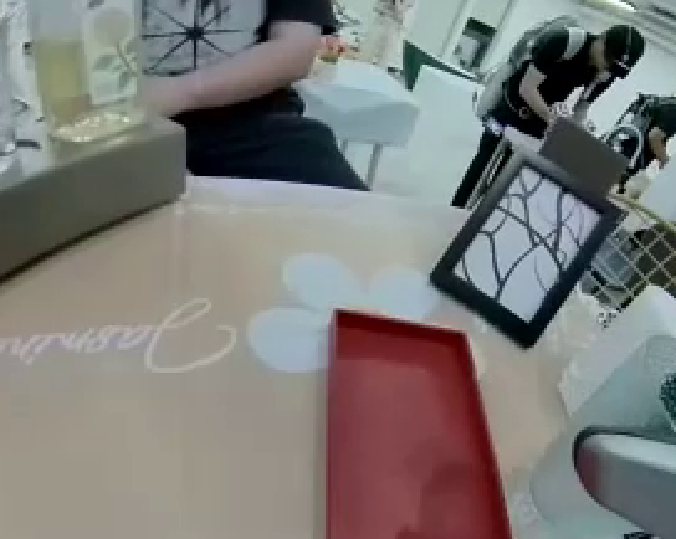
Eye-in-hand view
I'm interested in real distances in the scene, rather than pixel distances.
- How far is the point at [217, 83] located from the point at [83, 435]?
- roughly 641 millimeters
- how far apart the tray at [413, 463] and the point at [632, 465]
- roughly 129 millimeters
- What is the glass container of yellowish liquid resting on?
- It is resting on the grey raised block at the left.
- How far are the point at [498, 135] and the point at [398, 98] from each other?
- I'd say 547 millimeters.
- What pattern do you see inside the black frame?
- Dark branching lines on white
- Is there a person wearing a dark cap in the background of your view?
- Yes, there is.
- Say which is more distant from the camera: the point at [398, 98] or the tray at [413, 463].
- I think the point at [398, 98].
